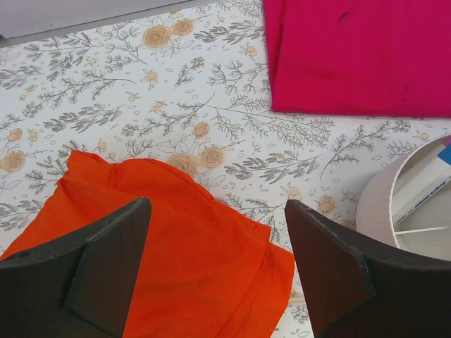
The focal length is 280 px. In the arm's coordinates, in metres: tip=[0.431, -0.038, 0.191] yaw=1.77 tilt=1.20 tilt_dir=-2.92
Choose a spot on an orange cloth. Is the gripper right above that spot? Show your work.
Orange cloth: pixel (213, 279)
Where the gripper would land: (227, 232)
Error right in the picture ≈ -0.013 m
Error up in the picture ≈ -0.045 m
Picture right, in the arm's axes = (cos(yaw), sin(yaw)) = (cos(1.77), sin(1.77)) = (-0.198, 0.980)
Picture up, in the arm's axes = (-sin(yaw), cos(yaw)) = (-0.980, -0.198)
Move = error right × picture right + error up × picture up = -0.013 × (-0.198, 0.980) + (-0.045) × (-0.980, -0.198) = (0.047, -0.004) m
Target = tip + move = (0.431, -0.038) + (0.047, -0.004) = (0.478, -0.042) m
Distance to move = √(0.047² + (-0.004)²) = 0.047 m
Lined up (within 0.02 m)? 0.047 ≥ 0.02, so no
